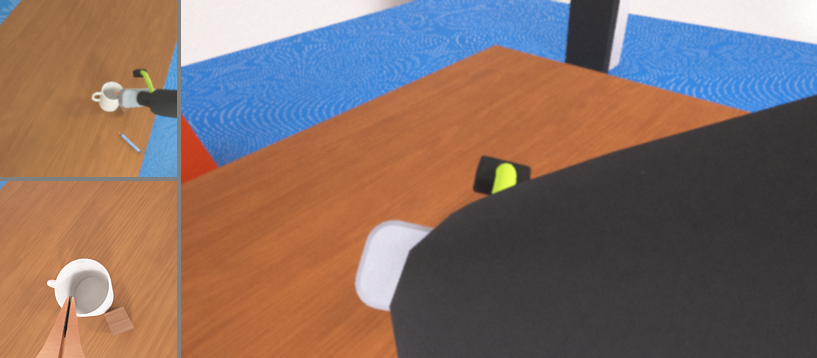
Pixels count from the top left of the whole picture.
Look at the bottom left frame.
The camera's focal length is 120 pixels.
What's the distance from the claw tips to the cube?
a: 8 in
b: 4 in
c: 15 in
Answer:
b
